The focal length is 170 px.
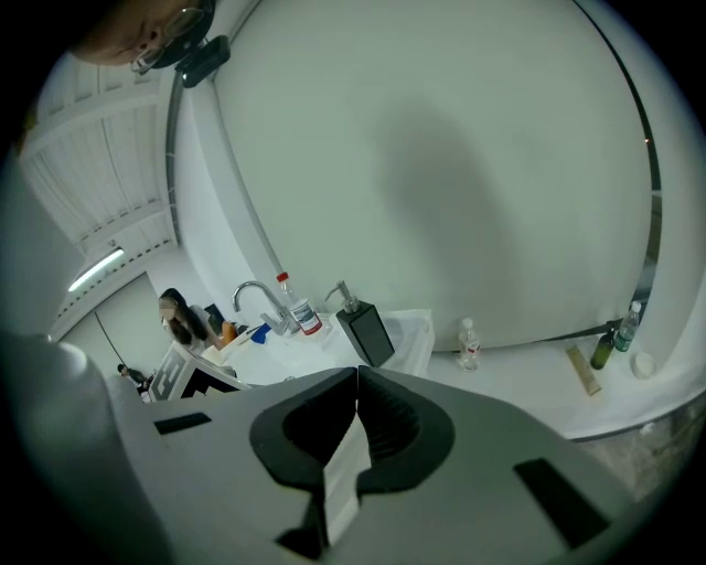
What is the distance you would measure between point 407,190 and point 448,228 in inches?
5.99

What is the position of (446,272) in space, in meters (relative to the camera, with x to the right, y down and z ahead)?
(0.268, -0.035, 0.464)

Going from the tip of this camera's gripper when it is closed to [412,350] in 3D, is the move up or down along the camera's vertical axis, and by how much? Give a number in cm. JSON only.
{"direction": "down", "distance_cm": 8.1}

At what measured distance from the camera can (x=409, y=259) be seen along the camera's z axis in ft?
1.660

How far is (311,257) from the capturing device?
727 millimetres

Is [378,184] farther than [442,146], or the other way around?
[378,184]

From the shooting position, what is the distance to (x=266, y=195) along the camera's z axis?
2.277ft

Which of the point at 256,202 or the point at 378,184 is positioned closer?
the point at 378,184

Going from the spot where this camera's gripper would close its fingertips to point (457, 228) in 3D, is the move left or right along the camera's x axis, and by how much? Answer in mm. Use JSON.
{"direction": "right", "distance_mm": 274}

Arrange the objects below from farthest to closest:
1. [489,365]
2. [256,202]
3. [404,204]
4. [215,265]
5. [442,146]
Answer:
[215,265] → [256,202] → [489,365] → [404,204] → [442,146]

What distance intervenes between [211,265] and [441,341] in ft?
6.540

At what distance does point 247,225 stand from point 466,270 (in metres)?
0.992

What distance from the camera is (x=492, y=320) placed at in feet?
1.483

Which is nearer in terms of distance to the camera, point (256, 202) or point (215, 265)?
point (256, 202)

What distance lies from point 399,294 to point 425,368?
0.996 ft

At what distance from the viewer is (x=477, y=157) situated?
0.935 ft

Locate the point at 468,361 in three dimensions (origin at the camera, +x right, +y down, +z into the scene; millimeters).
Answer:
(409, 285, 514)

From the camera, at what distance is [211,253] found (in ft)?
3.790

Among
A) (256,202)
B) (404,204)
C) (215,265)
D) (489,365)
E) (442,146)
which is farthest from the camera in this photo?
(215,265)

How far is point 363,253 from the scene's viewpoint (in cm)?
58.1

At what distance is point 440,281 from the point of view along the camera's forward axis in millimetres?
488

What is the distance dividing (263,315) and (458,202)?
68.9 cm

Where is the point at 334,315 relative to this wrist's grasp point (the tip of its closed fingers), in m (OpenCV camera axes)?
(-0.062, 0.047, 0.419)

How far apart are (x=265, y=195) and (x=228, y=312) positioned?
204.0 cm

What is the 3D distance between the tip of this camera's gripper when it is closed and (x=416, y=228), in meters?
0.441

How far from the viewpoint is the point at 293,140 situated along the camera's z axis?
48.8 cm

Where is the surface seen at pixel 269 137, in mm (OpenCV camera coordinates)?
(-368, -622, 526)
